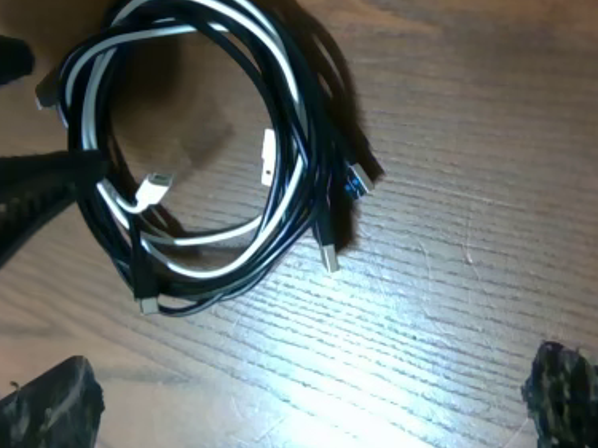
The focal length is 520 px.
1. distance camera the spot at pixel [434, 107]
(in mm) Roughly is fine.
196 millimetres
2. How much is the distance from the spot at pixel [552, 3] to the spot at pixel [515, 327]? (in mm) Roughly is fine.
120 millimetres
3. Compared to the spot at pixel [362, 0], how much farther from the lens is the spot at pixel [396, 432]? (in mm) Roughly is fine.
34 millimetres
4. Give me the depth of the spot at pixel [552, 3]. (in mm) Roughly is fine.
175 millimetres
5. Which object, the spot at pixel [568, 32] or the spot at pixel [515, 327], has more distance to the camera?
the spot at pixel [515, 327]
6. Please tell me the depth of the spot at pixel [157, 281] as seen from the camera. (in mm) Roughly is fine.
239 millimetres
